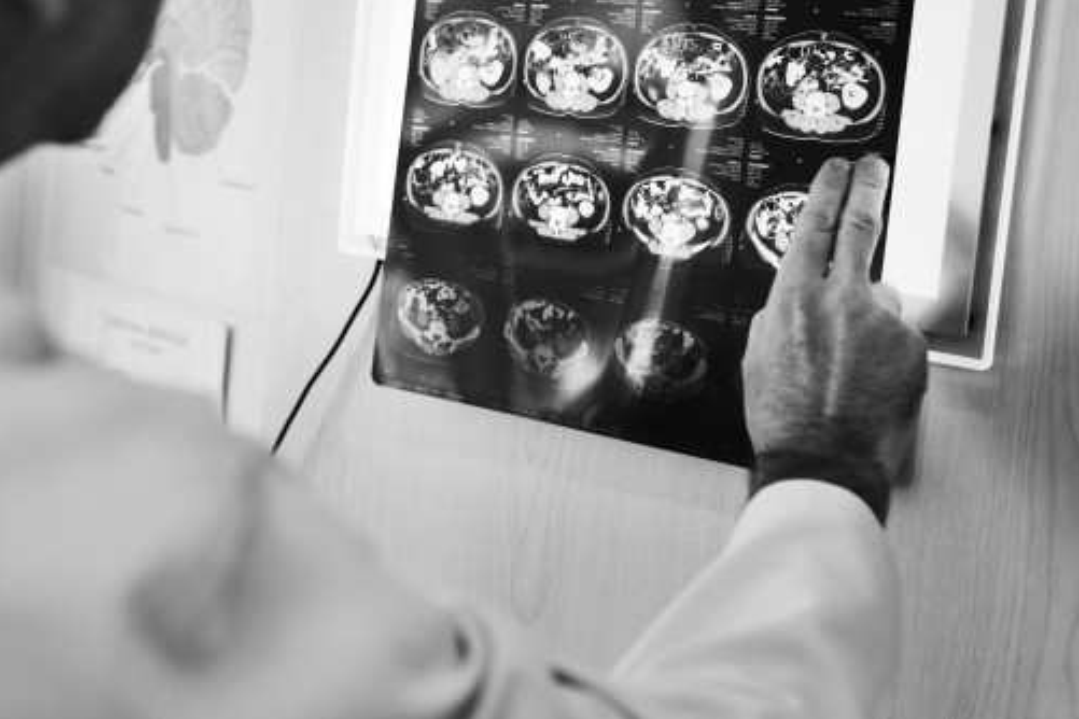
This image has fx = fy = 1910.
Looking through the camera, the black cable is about 1.34 m away.
